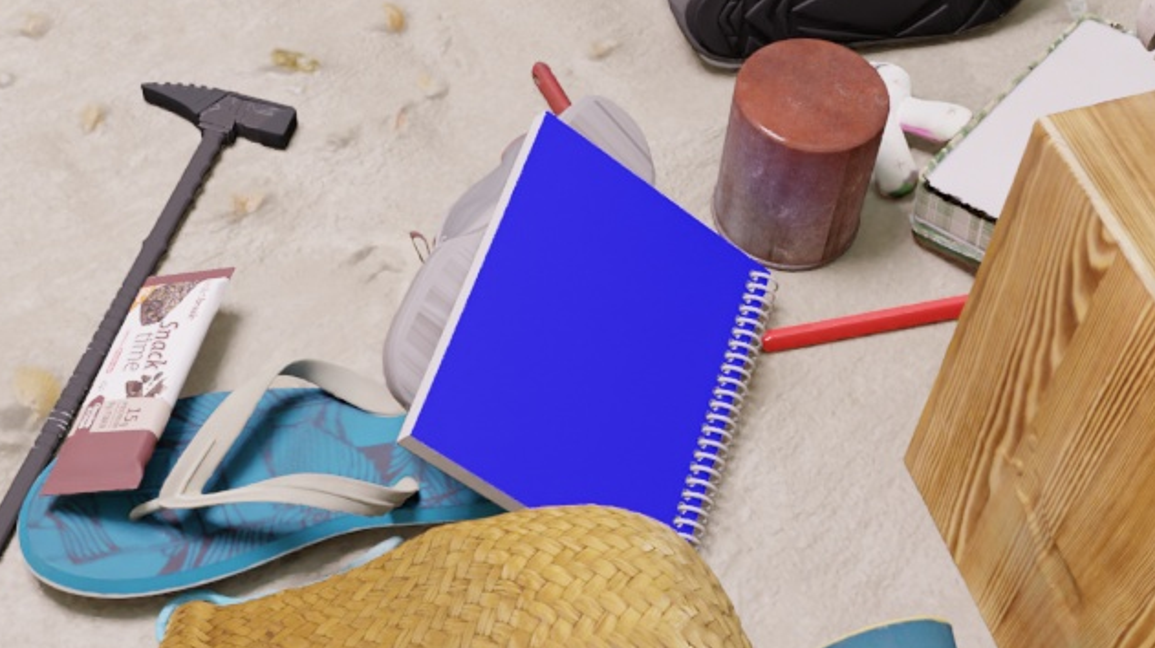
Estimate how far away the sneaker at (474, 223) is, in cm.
91.3
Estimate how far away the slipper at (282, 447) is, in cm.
85.3
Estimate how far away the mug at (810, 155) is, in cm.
97.4
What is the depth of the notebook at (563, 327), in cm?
86.9
